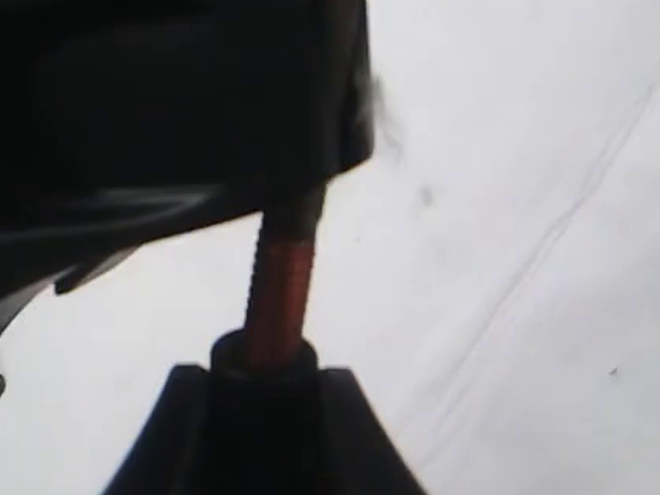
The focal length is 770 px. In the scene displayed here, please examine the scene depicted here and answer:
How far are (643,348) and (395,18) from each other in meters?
0.35

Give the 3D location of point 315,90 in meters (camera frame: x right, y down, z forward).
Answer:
(-0.002, -0.020, 0.101)

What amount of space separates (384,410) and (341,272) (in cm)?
10.4

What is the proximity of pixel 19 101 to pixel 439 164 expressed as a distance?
1.404 ft

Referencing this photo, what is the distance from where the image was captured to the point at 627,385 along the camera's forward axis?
380 millimetres

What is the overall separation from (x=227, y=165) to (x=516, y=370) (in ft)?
1.09

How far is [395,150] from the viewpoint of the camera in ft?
1.79

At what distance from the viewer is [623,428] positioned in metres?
0.37

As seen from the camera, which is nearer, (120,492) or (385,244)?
(120,492)

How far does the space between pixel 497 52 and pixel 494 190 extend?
12.4cm

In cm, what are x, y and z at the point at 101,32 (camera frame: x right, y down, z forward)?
(-3.1, -2.9, 10.3)

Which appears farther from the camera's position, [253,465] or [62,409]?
[62,409]

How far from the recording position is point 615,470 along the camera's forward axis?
14.22 inches

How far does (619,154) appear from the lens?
0.46 m

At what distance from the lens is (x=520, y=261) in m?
0.45

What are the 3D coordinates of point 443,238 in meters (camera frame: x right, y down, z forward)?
(0.068, -0.006, 0.482)

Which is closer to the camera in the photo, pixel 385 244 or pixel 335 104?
pixel 335 104

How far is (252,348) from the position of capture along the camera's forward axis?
115mm

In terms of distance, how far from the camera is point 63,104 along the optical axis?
0.352 feet

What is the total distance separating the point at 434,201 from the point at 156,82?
408mm

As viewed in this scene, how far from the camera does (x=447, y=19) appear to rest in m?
0.60
